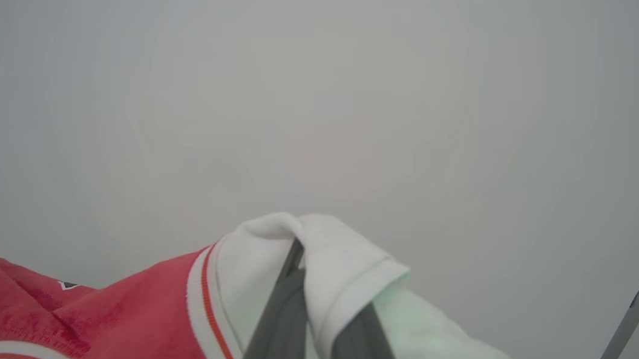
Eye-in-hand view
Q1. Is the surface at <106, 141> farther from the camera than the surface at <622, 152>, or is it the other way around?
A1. surface at <106, 141>

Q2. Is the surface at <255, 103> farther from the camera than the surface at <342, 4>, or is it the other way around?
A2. surface at <255, 103>

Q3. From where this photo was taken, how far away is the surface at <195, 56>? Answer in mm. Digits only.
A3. 537

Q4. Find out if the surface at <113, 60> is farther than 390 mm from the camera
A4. Yep

